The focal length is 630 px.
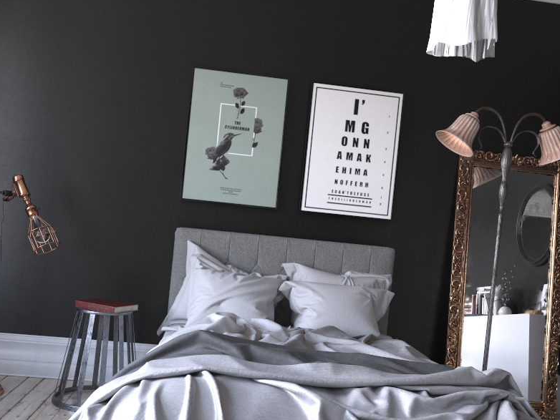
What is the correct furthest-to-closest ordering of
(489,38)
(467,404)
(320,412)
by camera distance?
(467,404), (320,412), (489,38)

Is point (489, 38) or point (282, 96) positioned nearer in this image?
point (489, 38)

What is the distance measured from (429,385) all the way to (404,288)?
246 cm

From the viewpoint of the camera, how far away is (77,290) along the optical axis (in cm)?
507

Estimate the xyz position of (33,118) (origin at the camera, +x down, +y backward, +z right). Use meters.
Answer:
(-0.72, -5.06, -1.95)

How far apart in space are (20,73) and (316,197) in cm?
254

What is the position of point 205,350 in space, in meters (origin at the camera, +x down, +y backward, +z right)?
(0.69, -3.07, -0.37)

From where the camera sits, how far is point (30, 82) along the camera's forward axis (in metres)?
5.07

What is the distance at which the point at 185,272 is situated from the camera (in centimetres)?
499

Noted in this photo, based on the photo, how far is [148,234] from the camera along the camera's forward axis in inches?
202

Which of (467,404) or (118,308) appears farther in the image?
(118,308)

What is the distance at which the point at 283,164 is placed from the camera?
17.3ft

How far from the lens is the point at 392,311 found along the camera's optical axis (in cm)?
534

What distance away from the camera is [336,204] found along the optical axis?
207 inches

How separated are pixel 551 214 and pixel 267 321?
2.87 meters

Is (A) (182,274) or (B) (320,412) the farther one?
(A) (182,274)

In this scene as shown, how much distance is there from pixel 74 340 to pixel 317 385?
2.21m

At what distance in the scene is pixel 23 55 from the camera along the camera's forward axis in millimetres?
5067

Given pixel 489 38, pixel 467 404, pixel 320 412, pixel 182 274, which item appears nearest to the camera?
pixel 489 38

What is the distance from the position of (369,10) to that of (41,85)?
8.97 ft

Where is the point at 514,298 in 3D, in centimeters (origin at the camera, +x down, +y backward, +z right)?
(75, -531, 198)

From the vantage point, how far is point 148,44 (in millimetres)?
5168

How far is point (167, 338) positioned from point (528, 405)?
79.2 inches
